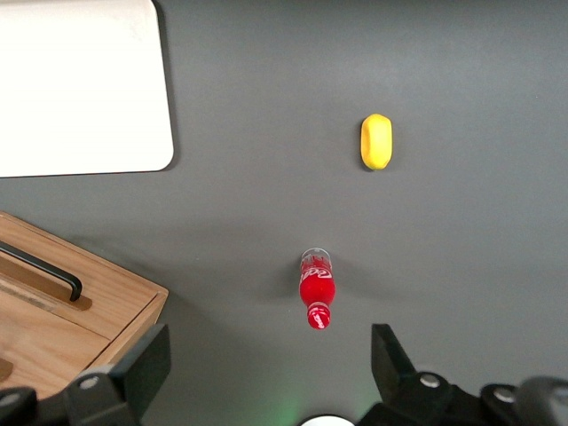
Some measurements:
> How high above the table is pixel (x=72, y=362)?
22.6 cm
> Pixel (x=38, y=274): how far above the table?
11.7 cm
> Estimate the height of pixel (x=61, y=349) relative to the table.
21.4 cm
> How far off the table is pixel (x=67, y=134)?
0.0 cm
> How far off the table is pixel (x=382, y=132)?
4.5 cm
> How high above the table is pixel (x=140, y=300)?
6.3 cm
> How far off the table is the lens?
56.1 cm
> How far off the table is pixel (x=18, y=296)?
16.2 cm
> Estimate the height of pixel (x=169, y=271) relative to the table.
0.0 cm
